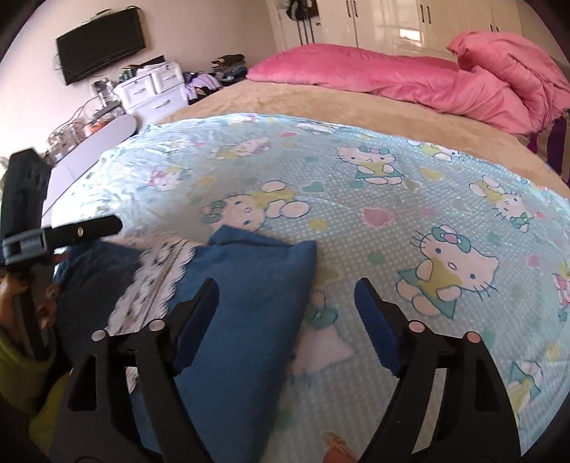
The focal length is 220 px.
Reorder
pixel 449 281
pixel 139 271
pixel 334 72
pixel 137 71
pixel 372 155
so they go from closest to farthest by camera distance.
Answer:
pixel 449 281
pixel 139 271
pixel 372 155
pixel 334 72
pixel 137 71

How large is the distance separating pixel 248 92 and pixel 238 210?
0.83 meters

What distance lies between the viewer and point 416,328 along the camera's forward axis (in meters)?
0.07

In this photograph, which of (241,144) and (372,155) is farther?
(241,144)

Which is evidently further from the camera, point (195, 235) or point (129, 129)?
point (129, 129)

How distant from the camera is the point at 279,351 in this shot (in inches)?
5.04

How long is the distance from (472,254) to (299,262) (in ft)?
0.60

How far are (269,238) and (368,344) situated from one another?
13.0cm

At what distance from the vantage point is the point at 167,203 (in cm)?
31.7

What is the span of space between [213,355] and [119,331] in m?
0.10

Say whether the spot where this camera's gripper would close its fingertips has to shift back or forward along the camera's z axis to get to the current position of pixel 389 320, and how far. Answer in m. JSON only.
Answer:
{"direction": "back", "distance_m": 0.054}

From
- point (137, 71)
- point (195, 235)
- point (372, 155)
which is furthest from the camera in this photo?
point (137, 71)

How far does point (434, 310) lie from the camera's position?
0.464ft

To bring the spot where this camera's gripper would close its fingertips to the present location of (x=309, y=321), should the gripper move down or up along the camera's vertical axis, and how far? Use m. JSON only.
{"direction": "down", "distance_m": 0.036}

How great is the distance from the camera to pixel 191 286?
17.3cm

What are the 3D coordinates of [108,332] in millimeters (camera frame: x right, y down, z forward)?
(-172, 102, 144)

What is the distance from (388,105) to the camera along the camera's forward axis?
50.8 cm

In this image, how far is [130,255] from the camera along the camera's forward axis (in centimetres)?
22.9

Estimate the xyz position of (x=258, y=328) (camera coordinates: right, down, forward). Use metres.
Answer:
(-0.018, 0.071, 0.142)

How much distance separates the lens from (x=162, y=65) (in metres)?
1.18

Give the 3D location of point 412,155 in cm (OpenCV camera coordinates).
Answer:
(20.4, -11.6, 29.6)

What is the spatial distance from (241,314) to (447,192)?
28.3 centimetres

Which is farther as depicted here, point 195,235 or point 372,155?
point 372,155

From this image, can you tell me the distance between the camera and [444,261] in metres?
0.17

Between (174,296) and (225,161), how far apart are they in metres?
0.27

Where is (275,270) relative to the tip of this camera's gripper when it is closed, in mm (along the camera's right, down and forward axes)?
(-8, -3, 40)

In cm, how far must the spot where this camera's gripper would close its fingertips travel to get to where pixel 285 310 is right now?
2.8
